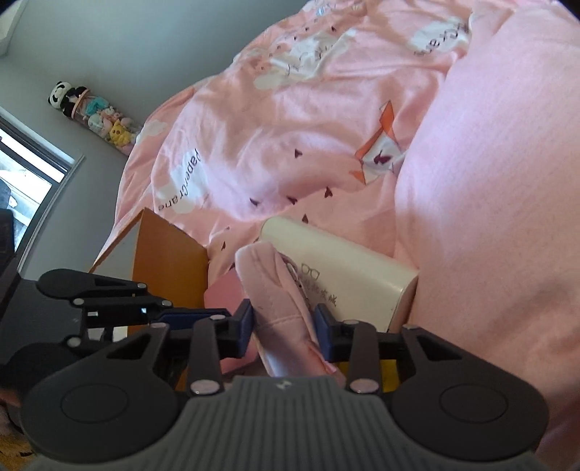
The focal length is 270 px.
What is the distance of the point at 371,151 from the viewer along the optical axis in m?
0.261

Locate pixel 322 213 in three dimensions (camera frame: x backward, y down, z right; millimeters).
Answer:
(-281, -31, 38)

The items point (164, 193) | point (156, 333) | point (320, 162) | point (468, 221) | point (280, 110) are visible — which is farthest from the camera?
point (164, 193)

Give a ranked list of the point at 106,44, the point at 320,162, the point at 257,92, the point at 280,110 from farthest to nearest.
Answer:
1. the point at 106,44
2. the point at 257,92
3. the point at 280,110
4. the point at 320,162

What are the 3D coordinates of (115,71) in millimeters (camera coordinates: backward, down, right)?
(-1462, -1328, -1313)

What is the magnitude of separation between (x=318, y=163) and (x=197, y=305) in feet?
0.716

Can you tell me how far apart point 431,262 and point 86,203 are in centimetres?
201.3

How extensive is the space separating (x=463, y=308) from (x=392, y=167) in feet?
0.538

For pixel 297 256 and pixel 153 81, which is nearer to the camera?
pixel 297 256

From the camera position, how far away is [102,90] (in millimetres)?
1552

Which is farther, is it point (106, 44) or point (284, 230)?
point (106, 44)

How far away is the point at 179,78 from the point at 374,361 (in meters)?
2.161

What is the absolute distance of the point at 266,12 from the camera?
1309 millimetres

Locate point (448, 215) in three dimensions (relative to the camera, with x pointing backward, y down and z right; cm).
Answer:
(-12.0, -1.4, 8.3)

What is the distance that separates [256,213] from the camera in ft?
1.249

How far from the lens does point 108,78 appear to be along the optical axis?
149.1cm

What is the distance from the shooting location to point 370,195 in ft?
0.785

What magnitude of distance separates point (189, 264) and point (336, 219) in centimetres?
20.5

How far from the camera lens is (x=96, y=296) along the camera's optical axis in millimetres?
158

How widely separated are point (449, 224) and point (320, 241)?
0.383 ft

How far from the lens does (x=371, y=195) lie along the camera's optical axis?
0.238 m

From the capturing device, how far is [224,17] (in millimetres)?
1314

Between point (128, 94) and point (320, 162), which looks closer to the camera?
point (320, 162)
